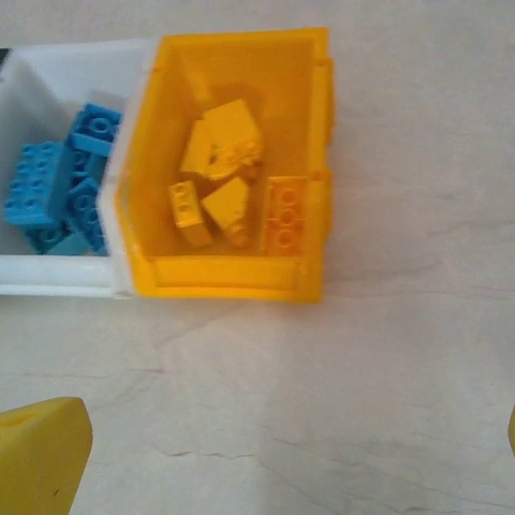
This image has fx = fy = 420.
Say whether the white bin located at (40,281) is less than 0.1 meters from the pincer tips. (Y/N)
N
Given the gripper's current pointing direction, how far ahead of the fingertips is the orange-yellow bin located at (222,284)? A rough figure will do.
0.16 meters
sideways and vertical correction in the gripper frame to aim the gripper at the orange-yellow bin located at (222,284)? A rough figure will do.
left by 0.05 meters, down by 0.06 meters
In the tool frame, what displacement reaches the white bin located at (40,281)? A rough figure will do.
left by 0.17 meters, down by 0.06 meters, forward by 0.17 meters
